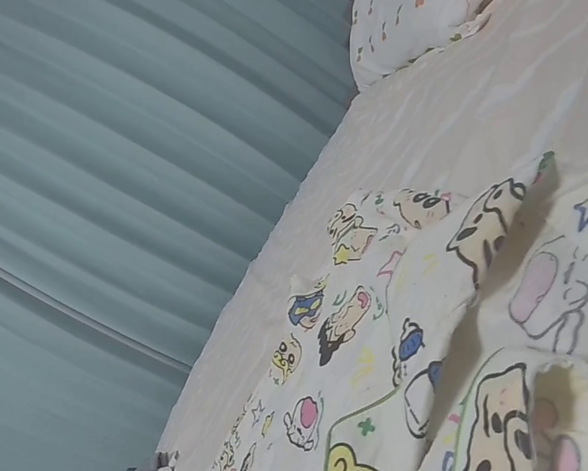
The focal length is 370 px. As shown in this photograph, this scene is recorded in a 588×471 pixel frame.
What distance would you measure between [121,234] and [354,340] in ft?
5.181

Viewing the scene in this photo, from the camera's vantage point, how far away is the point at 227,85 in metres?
1.528

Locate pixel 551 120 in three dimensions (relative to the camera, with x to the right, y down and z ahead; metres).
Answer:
(0.132, -0.072, 0.175)

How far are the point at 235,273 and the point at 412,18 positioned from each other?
4.063ft

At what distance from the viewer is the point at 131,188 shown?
62.30 inches

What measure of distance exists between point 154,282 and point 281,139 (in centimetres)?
78.4

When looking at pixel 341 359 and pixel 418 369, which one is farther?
pixel 341 359

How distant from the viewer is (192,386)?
3.828 ft

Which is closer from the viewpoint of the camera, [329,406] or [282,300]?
[329,406]

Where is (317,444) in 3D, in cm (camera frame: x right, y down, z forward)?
(0.8, 12.0, 19.7)

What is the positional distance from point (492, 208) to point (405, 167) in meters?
0.234

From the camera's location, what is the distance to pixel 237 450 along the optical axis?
0.345 m

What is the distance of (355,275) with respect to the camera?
26.5cm

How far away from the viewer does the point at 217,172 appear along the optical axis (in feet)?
5.190

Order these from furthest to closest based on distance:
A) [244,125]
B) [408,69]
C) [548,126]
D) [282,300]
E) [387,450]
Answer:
[244,125] > [408,69] > [282,300] > [548,126] > [387,450]

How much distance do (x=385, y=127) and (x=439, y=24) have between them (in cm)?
20.7

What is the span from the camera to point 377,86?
0.945m

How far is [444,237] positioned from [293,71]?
1559 millimetres

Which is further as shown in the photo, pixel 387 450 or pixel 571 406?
pixel 387 450

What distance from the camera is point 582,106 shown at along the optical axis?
156mm

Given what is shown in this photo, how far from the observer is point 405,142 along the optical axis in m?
0.419

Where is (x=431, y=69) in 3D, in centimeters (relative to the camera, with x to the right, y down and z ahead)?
(19.1, -26.3, 55.1)

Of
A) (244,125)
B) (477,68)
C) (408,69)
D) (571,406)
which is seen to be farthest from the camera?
(244,125)
